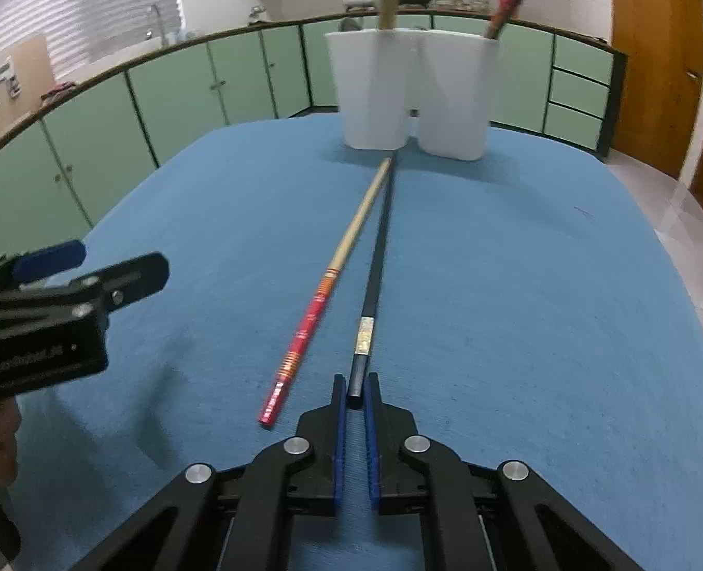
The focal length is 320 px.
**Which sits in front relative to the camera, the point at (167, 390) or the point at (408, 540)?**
point at (408, 540)

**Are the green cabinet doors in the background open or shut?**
Shut

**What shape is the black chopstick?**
Long, thin and straight

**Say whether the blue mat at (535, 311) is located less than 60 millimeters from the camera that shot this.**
nope

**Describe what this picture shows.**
A black gripper is at one end of a black chopstick on a blue surface, with a red and tan chopstick beside it, a white two-part holder beyond, and green cabinets in the background.

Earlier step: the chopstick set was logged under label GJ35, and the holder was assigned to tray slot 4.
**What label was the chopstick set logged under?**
GJ35

